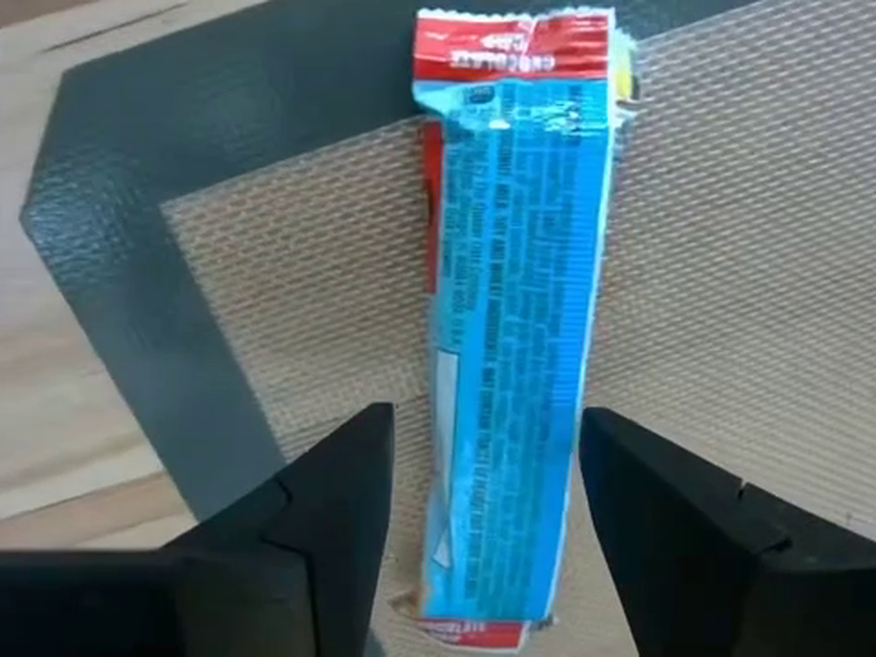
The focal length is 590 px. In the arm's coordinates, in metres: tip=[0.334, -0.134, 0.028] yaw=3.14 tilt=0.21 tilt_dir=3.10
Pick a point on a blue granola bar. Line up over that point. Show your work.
Blue granola bar: at (513, 311)
Going straight down, the gripper lands at: (493, 426)
Error right in the picture ≈ 0.004 m
Error up in the picture ≈ 0.022 m
Picture right, in the arm's axes = (cos(yaw), sin(yaw)) = (cos(3.14), sin(3.14)) = (-1.000, 0.002)
Picture up, in the arm's axes = (-sin(yaw), cos(yaw)) = (-0.002, -1.000)
Move = error right * picture right + error up * picture up = 0.004 * (-1.000, 0.002) + 0.022 * (-0.002, -1.000) = (-0.004, -0.022) m
Target = tip + move = (0.334, -0.134) + (-0.004, -0.022) = (0.330, -0.156) m
Distance to move = sqrt((-0.004)^2 + (-0.022)^2) = 0.022 m
Lined up to begin with (within 0.02 m)? 0.022 >= 0.02, so no
